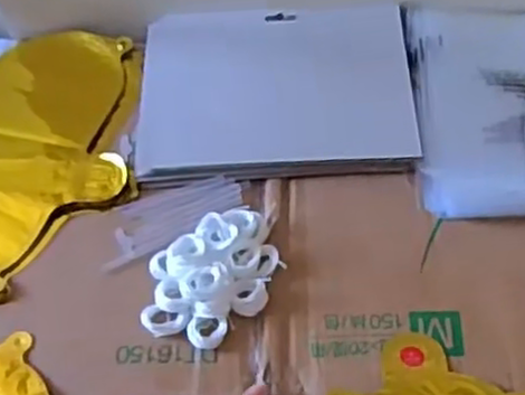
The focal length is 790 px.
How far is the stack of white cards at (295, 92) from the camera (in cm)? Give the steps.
Endpoints: (138, 105), (413, 92)
True size ≈ 21.5 cm
Size in pixels = √((413 − 138)² + (105 − 92)²) = 275 px
Distance = focal length × true size ÷ size in pixels = 790 × 21.5 ÷ 275 = 61.8 cm
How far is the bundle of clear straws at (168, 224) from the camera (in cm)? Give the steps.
Endpoints: (103, 267), (243, 187)
True size ≈ 11.1 cm
Size in pixels = √((243 − 103)² + (267 − 187)²) = 161 px
Distance = focal length × true size ÷ size in pixels = 790 × 11.1 ÷ 161 = 54.5 cm
